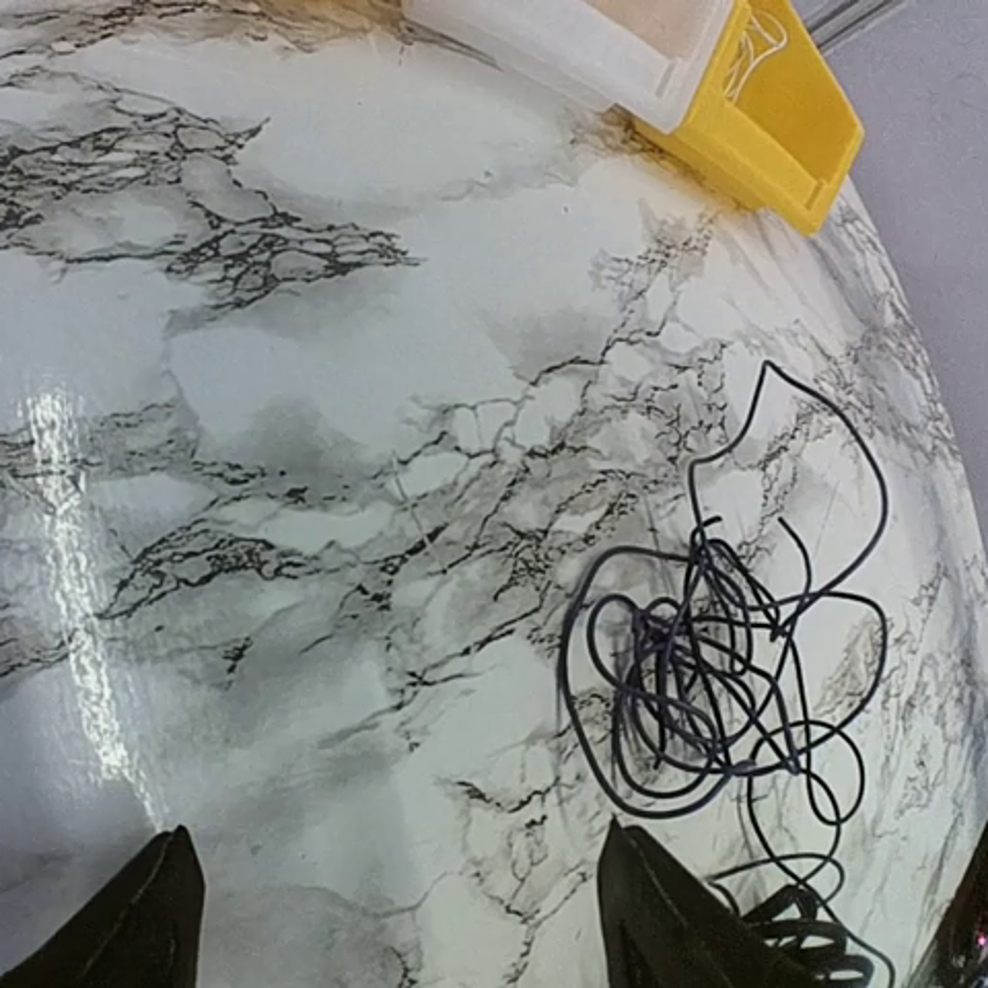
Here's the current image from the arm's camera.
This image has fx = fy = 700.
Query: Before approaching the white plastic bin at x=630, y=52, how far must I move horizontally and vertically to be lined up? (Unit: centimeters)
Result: right by 8.6; up by 15.3
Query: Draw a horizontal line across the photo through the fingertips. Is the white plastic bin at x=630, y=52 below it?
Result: no
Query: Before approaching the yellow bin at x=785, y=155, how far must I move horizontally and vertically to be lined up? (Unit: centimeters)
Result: right by 18.1; up by 12.8
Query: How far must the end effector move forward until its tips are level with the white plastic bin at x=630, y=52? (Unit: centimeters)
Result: 19.8
